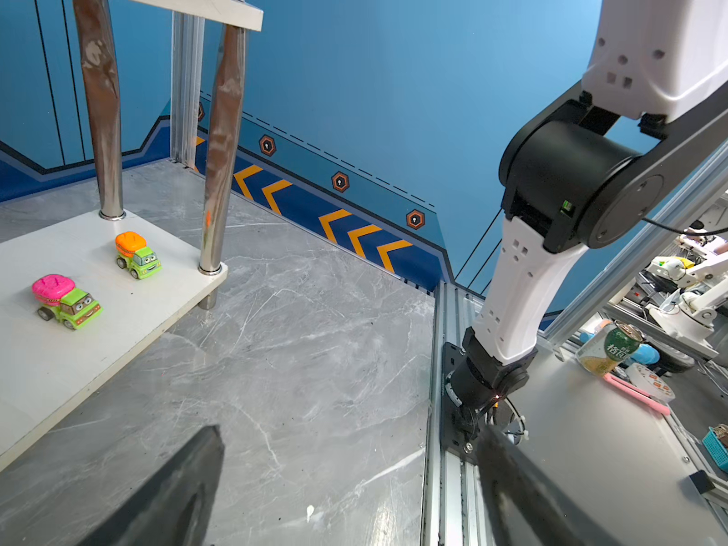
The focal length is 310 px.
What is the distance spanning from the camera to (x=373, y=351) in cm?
51.3

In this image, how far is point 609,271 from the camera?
2.141 feet

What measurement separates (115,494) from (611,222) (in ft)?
1.489

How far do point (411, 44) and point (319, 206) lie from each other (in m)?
0.371

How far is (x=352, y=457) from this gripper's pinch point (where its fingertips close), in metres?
0.321

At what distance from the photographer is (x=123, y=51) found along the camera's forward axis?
1.783ft

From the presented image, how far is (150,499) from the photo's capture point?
0.207ft

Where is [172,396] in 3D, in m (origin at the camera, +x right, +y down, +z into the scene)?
(-0.218, 0.131, 0.340)

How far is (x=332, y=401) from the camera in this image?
418mm

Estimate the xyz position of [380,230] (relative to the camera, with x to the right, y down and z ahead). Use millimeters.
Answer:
(38, -100, 756)

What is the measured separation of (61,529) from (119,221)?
328 mm

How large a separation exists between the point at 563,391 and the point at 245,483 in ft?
2.017

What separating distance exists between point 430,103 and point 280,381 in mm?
551

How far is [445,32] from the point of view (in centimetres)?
55.2

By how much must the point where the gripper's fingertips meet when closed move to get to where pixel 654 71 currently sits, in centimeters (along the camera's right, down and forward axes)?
(17.6, -16.0, 9.1)

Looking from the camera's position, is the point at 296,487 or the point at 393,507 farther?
the point at 393,507

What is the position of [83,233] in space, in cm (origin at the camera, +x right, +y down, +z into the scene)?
(-35.7, -4.7, 37.1)

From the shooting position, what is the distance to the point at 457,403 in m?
0.487

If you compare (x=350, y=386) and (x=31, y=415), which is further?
(x=350, y=386)

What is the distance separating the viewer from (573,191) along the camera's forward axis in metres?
0.225

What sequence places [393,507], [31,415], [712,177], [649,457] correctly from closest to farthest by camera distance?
1. [31,415]
2. [393,507]
3. [712,177]
4. [649,457]

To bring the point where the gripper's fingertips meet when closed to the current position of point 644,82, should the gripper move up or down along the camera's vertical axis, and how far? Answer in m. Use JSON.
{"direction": "up", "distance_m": 0.158}

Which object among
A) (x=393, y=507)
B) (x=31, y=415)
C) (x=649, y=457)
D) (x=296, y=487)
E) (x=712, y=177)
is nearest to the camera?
(x=31, y=415)

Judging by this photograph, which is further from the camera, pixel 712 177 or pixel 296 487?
pixel 712 177

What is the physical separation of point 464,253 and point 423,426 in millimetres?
411

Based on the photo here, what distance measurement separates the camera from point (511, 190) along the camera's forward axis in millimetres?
271

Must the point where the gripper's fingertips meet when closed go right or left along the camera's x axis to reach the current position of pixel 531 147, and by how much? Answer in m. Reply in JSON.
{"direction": "right", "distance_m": 0.139}
